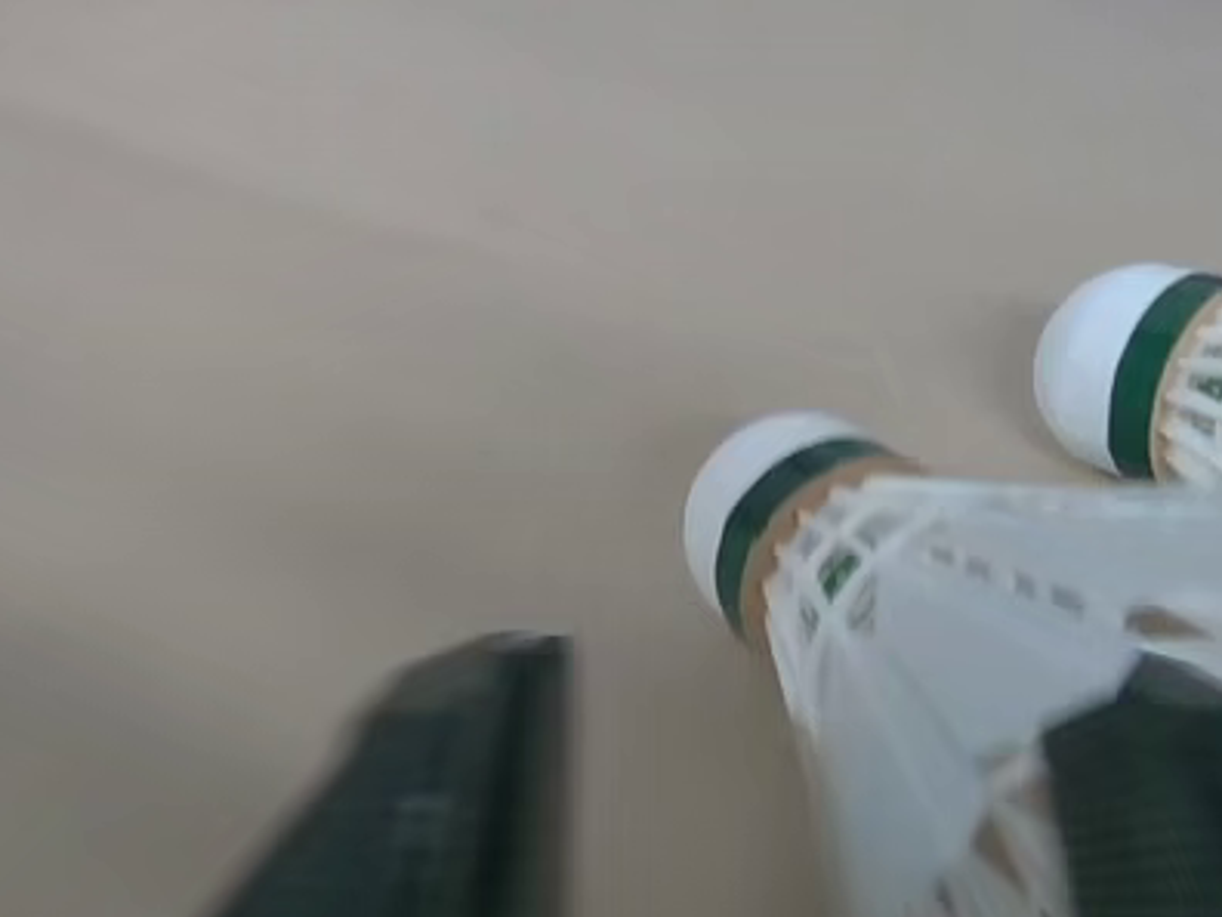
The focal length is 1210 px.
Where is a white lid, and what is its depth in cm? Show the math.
Location: (773, 439)
Endpoints: (689, 562), (813, 412)
Span in the image = √((813 - 689)² + (562 - 412)²) = 195 px
Actual span ≈ 2.3 cm
Distance = focal length × actual span / span in the image = 1210 × 2.3 / 195 = 14.3 cm
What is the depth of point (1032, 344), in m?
0.182
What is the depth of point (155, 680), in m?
0.144
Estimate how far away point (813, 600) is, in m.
0.119
